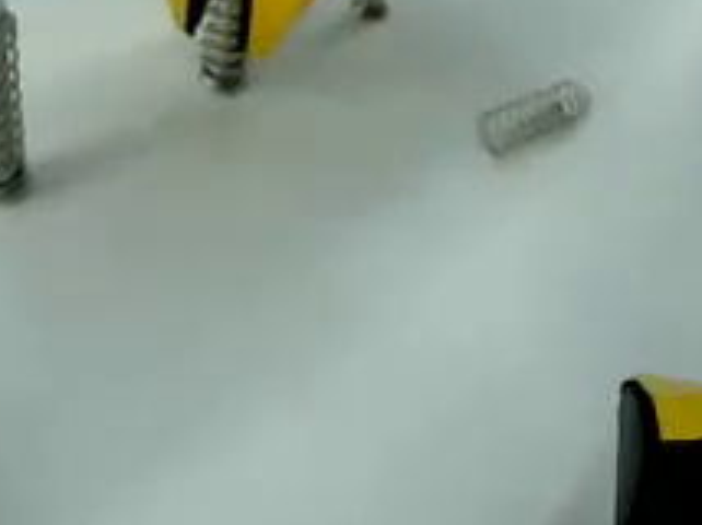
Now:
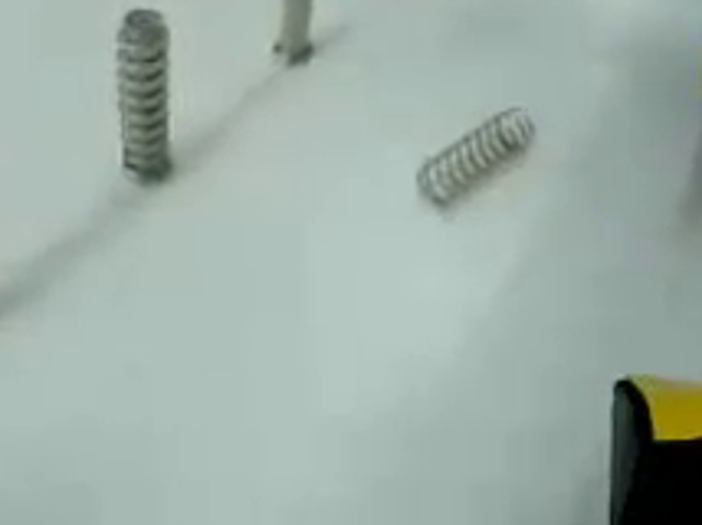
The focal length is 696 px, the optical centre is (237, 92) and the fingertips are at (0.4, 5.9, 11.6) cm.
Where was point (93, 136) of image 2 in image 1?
[172, 45]
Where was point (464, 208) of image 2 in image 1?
[518, 164]
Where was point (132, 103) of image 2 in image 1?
[221, 8]
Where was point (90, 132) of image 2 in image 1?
[168, 42]
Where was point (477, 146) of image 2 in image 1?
[535, 108]
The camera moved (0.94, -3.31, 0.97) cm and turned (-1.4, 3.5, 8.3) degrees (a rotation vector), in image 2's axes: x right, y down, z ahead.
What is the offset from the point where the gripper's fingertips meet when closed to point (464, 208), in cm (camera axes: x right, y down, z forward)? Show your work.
In image 1: (518, 164)
Lens distortion: significant, but it mostly cancels in the depth
With the camera's turn undone = (518, 164) rotated by (1.4, -3.5, -8.3) degrees = (475, 108)
Parallax in y = 108 − 208 = -100 px
Pixels from centre = 108 − 92 = 16 px
Depth = (focal length × move down − pixels from centre × move ahead) ÷ parallax = (696 × (-3.31) − 16 × 0.97) ÷ (-100) = (-2303.76 − 15.52) ÷ (-100) = -2319.28 ÷ (-100) = 23.2 cm
Right of the camera ≈ 7.9 cm
Down from the camera ≈ 4.1 cm
From the fingertips = (right, down, depth) − fingertips = (7.9, 4.1, 23.2) − (0.4, 5.9, 11.6) = (7.5, -1.8, 11.6) cm
Between the fingers? no
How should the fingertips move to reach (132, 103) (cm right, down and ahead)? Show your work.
In image 1: (221, 8)
Lens distortion: small
With the camera's turn undone = (221, 8) rotated by (1.4, -3.5, -8.3) degrees = (165, -3)
Parallax in y = -3 − 103 = -106 px
Pixels from centre = -3 − 92 = -95 px
Depth = (focal length × move down − pixels from centre × move ahead) ÷ parallax = (696 × (-3.31) − (-95) × 0.97) ÷ (-106) = (-2303.76 − (-92.15)) ÷ (-106) = -2211.61 ÷ (-106) = 20.9 cm
Right of the camera = (x − centre x) × depth ÷ focal length = (132 − 237) × 20.9 ÷ 696 = -3.2 cm
Down from the camera = (y − centre y) × depth ÷ focal length = (103 − 92) × 20.9 ÷ 696 = 0.3 cm
From the fingertips = (right, down, depth) − fingertips = (-3.2, 0.3, 20.9) − (0.4, 5.9, 11.6) = (-3.6, -5.6, 9.3) cm
Between the fingers? no
